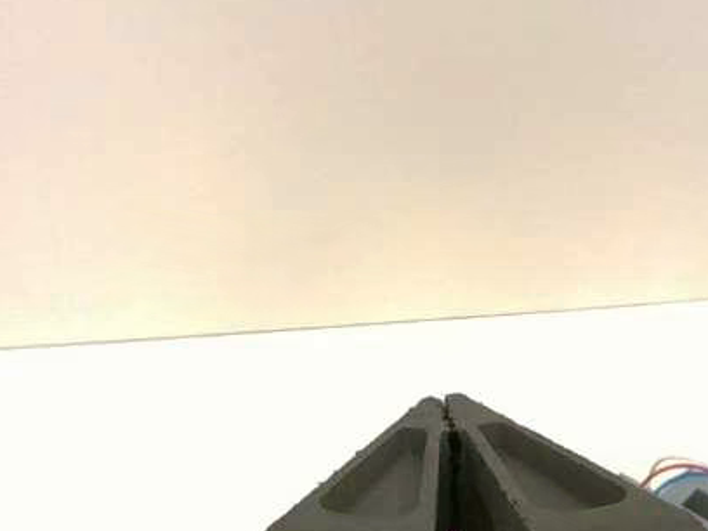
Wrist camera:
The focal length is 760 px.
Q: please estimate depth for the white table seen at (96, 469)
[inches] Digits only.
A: 23.8
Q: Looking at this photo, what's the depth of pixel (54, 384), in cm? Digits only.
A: 66.7
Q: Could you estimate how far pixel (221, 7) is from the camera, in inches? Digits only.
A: 20.9
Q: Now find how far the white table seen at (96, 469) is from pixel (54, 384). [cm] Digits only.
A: 10.3
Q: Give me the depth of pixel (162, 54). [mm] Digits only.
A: 547
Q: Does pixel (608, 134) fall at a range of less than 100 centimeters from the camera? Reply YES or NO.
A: YES
